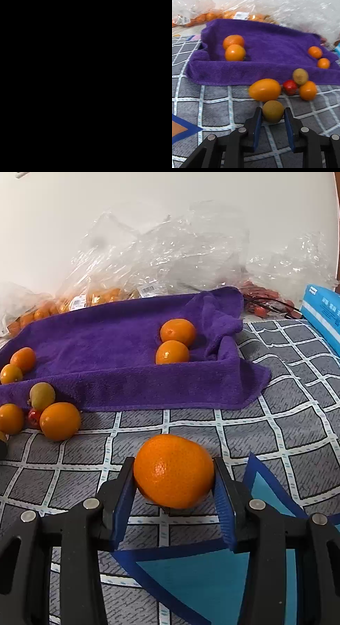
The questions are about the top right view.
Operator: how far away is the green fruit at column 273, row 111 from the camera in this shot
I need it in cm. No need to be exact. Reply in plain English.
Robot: The distance from the camera to the green fruit at column 273, row 111 is 11 centimetres.
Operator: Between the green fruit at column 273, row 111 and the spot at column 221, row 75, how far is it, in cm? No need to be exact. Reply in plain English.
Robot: The spot at column 221, row 75 and the green fruit at column 273, row 111 sit about 8 centimetres from each other.
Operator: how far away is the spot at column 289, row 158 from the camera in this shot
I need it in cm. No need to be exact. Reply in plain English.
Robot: The estimated depth of the spot at column 289, row 158 from the camera is 9 centimetres.
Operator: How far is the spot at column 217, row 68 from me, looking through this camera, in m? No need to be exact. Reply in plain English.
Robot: The distance from the camera to the spot at column 217, row 68 is 0.12 metres.
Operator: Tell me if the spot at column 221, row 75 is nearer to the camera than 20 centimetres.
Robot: yes
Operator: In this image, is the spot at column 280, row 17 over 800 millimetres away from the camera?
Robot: no
